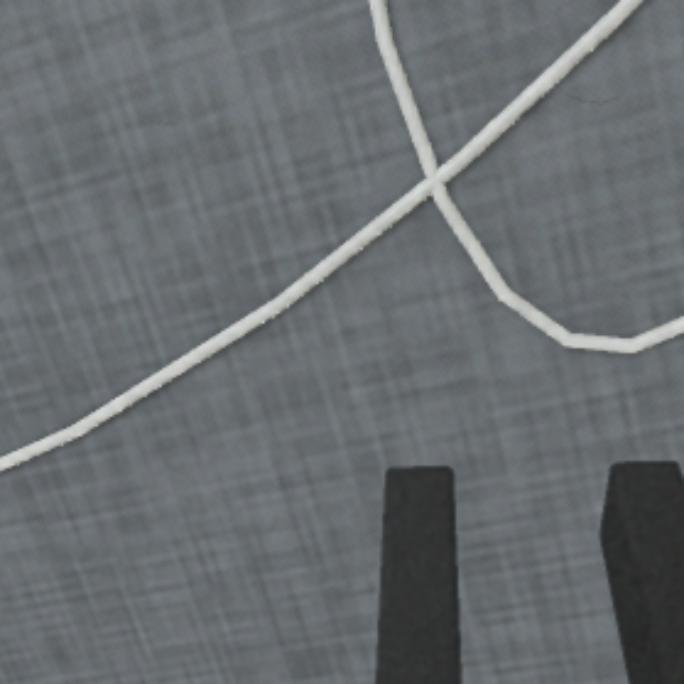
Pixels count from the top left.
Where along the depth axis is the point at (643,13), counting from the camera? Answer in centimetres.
17.0 cm
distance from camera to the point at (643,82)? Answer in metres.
0.173 m
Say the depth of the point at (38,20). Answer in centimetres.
20.3 cm
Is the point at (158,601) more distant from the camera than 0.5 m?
No
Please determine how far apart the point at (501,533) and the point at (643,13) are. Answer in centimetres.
11.6 cm
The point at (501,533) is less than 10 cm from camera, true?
No
